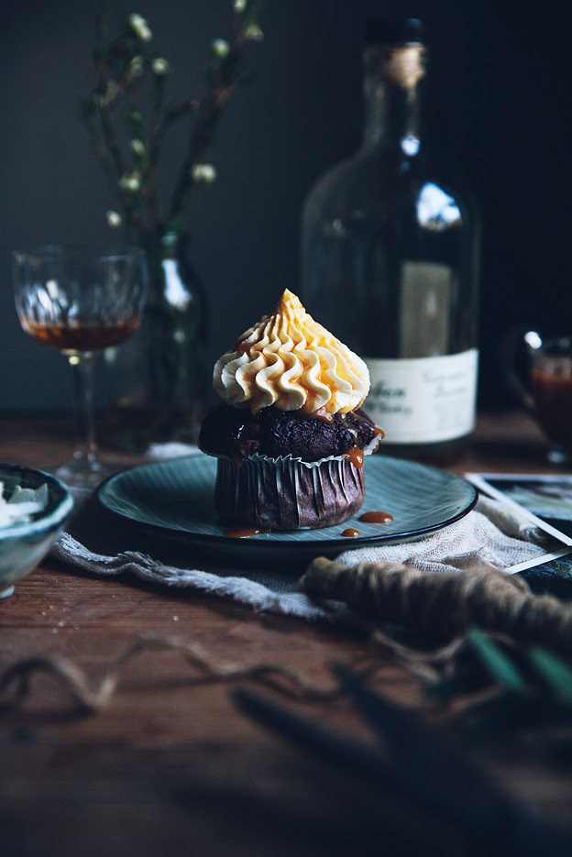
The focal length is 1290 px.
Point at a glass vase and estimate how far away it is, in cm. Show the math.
Location: (162, 356)
Edges: (144, 449), (181, 235)
Apparent span = sqrt((181 - 144)^2 + (449 - 235)^2) = 217 px
Real span ≈ 12.7 cm
Distance = focal length * real span / apparent span = 1290 * 12.7 / 217 = 75.5 cm
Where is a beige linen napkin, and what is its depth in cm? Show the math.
Location: (286, 592)
Edges: (59, 559), (546, 548)
Apparent span = sqrt((546 - 59)^2 + (559 - 548)^2) = 487 px
Real span ≈ 20.9 cm
Distance = focal length * real span / apparent span = 1290 * 20.9 / 487 = 55.4 cm
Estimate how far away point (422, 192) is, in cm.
72.1
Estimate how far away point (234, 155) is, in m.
0.890
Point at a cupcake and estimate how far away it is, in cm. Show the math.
Location: (289, 424)
Edges: (285, 529), (292, 294)
Apparent span = sqrt((292 - 285)^2 + (529 - 294)^2) = 235 px
Real span ≈ 10.4 cm
Distance = focal length * real span / apparent span = 1290 * 10.4 / 235 = 57.1 cm
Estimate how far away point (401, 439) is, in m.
0.704
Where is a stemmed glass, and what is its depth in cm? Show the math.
Location: (81, 322)
Edges: (77, 245), (84, 485)
Apparent span = sqrt((84 - 77)^2 + (485 - 245)^2) = 240 px
Real span ≈ 12.9 cm
Distance = focal length * real span / apparent span = 1290 * 12.9 / 240 = 69.3 cm
